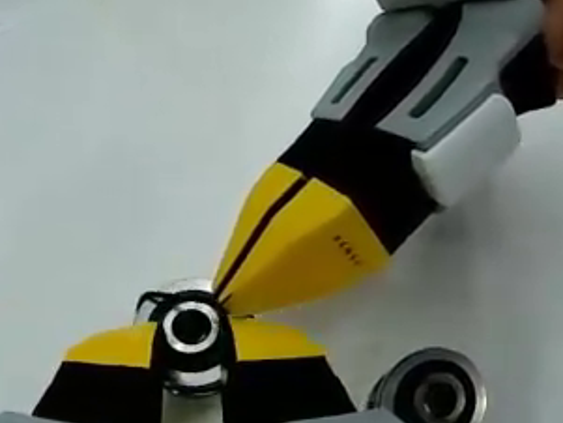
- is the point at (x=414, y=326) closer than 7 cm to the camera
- No
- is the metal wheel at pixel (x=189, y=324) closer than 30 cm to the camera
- Yes
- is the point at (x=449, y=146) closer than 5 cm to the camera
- No
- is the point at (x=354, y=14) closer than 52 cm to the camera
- Yes
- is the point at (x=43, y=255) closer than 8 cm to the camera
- No
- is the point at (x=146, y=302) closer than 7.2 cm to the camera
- No
